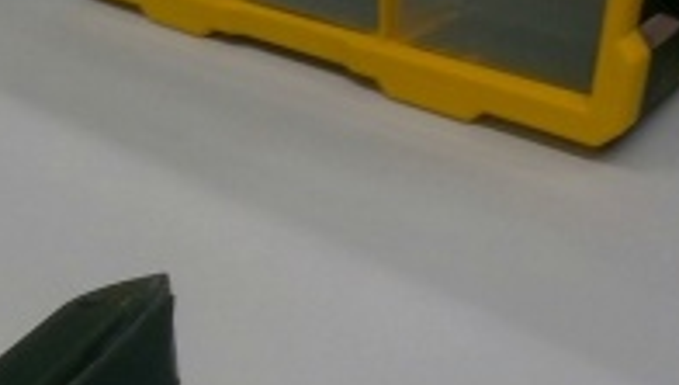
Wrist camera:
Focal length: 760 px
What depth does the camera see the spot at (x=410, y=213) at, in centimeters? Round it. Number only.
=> 31
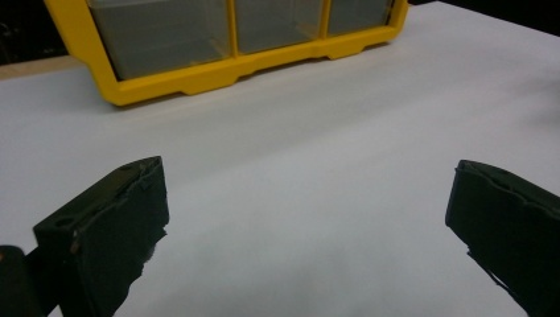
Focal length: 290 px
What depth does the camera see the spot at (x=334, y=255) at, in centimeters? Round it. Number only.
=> 18
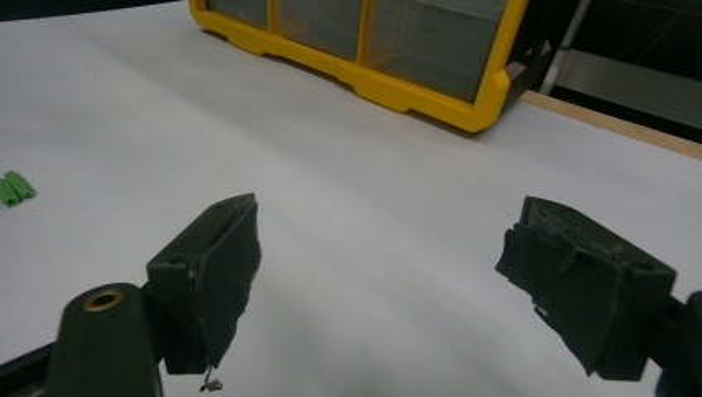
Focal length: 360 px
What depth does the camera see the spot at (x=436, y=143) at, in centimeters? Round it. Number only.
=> 29
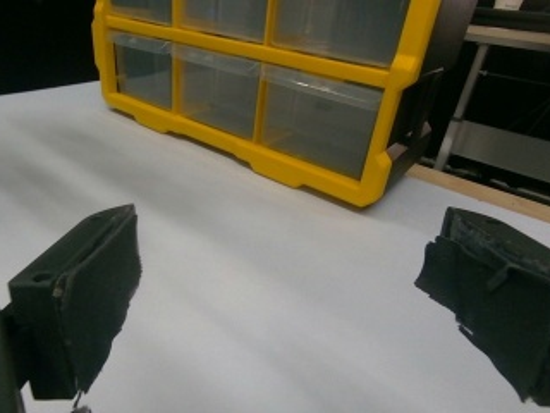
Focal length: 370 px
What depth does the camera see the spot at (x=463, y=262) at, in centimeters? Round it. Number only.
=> 9
